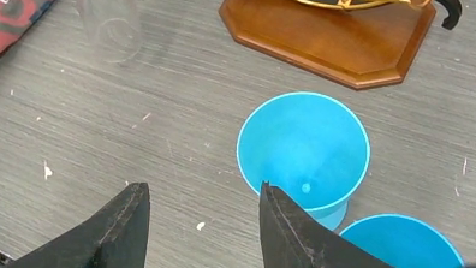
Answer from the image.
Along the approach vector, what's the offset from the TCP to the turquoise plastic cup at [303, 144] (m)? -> 0.157 meters
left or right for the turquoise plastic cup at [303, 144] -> Right
